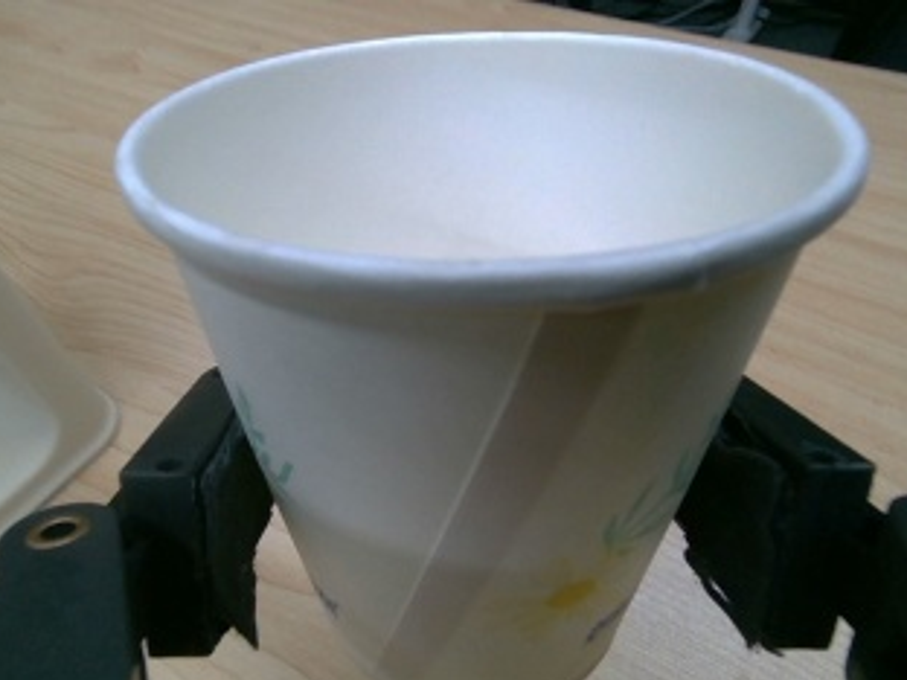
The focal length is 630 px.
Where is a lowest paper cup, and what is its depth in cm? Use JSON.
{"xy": [486, 222], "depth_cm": 9.7}
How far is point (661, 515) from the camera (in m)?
0.07
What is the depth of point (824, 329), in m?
0.22
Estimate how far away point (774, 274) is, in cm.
4.9
